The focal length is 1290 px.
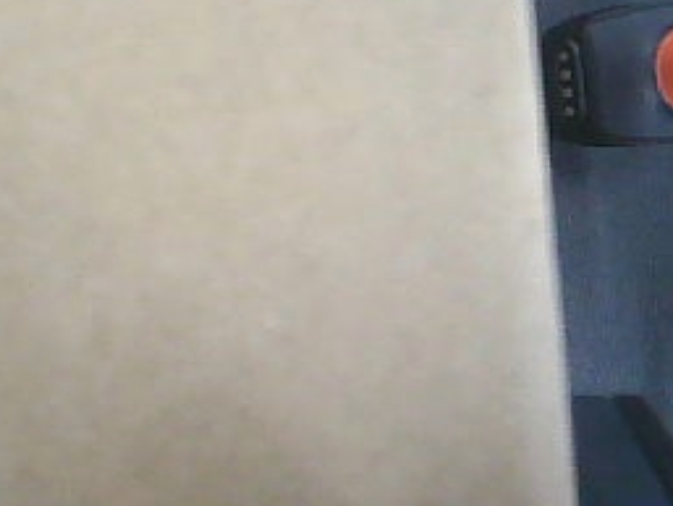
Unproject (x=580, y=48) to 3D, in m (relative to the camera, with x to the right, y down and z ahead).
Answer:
(0.080, -0.068, 0.443)

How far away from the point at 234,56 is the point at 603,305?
40.6cm

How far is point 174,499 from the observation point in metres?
0.073

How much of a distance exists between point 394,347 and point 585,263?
0.392 metres

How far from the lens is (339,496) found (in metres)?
0.074

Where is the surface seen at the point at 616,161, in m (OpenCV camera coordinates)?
(0.096, -0.033, 0.469)

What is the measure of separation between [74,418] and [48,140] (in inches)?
0.61

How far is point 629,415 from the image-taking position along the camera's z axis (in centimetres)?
9.8

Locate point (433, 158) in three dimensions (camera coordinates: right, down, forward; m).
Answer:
(0.005, -0.005, 0.074)

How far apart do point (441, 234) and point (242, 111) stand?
13 millimetres

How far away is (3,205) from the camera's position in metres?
0.071

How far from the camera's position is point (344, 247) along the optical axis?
0.073 meters

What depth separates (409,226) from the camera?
74 millimetres

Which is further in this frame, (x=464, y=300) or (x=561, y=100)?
(x=561, y=100)

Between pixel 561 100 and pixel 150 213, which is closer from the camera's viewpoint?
pixel 150 213

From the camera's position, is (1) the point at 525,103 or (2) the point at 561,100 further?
(2) the point at 561,100

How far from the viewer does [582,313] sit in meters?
0.452

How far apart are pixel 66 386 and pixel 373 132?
2.2 centimetres

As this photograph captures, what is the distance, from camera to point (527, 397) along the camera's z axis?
7.6 centimetres

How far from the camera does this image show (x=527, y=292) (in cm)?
7.6
